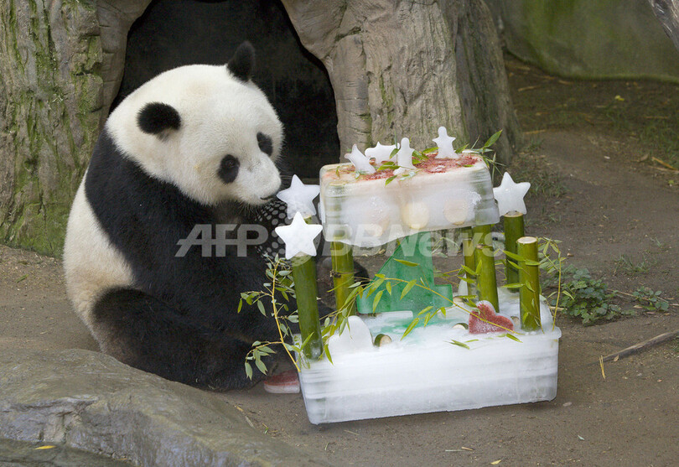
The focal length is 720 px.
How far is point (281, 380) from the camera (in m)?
3.311
